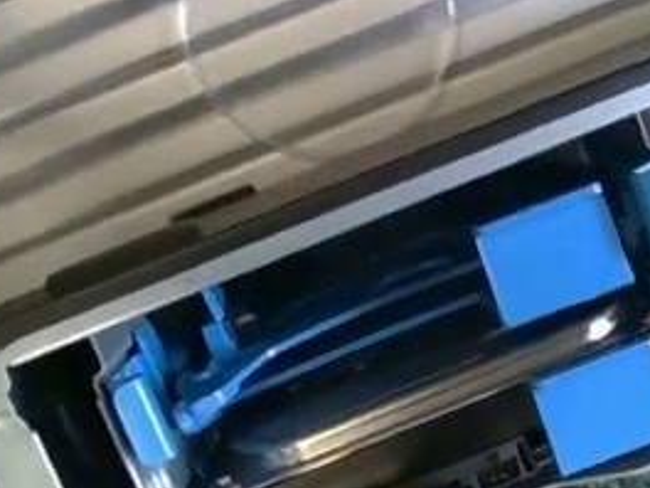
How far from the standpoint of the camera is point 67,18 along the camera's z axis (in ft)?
1.105

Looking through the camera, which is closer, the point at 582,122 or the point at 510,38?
the point at 582,122

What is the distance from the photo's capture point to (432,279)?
206 mm

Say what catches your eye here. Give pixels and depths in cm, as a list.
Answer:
- disk (427,402): 19.3 cm

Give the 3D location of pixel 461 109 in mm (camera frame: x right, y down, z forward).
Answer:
(48, -47, 338)

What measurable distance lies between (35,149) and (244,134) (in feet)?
0.236

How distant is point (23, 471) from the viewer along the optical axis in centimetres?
17.3

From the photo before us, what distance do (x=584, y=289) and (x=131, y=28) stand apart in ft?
0.687

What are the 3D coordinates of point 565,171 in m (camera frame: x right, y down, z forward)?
(0.048, -0.015, 0.191)

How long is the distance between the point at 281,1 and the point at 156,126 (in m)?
0.061

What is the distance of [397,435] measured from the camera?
7.51 inches

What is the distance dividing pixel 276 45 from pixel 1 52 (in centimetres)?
9.4

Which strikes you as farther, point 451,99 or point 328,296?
point 451,99

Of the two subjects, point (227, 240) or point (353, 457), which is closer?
point (227, 240)

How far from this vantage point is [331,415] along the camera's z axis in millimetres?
199

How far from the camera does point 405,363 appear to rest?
20.6 centimetres

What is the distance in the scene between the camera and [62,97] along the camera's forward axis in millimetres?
340

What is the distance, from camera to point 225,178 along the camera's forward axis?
1.125 feet
